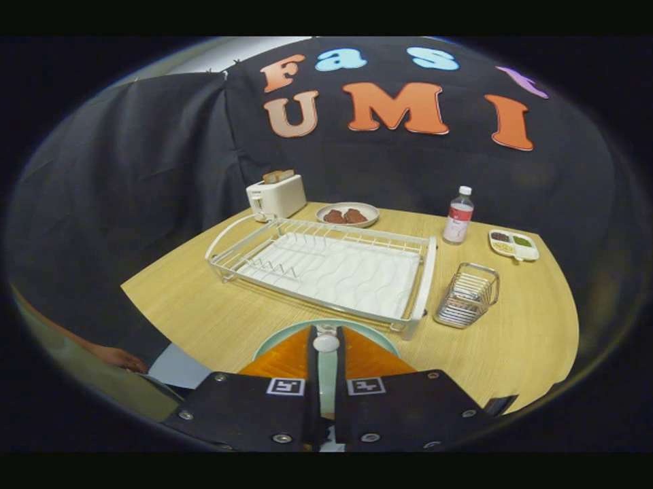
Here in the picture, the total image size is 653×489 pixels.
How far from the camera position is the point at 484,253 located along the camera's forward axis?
1.542 ft

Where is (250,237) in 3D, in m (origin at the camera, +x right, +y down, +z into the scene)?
(-0.179, -0.020, 0.505)

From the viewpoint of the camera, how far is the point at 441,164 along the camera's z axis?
2.067ft

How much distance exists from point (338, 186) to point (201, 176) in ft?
2.21

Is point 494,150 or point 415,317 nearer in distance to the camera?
point 415,317

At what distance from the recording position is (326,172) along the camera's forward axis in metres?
0.83

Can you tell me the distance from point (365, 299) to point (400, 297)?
0.07 metres

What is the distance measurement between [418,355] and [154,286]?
610 millimetres

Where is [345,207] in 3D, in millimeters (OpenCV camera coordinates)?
(67, -148, 763)

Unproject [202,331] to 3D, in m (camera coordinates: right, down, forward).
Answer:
(-0.225, 0.179, 0.331)

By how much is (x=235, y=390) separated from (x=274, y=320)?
31.2 cm

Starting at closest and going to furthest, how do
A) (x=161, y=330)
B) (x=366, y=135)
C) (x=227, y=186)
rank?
(x=161, y=330), (x=366, y=135), (x=227, y=186)

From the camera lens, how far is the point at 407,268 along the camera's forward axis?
44.6 cm

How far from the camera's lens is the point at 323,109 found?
68.7 centimetres

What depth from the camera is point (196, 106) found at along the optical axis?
705mm

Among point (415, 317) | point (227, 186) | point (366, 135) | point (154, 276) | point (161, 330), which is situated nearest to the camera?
point (415, 317)

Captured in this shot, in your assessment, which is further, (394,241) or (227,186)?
(227,186)

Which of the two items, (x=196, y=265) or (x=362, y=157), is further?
(x=362, y=157)

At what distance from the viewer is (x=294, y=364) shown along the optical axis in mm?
93

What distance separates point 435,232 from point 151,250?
1154 mm

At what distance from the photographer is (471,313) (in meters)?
0.26

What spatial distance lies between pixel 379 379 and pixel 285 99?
3.264ft

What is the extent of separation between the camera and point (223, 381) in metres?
0.07
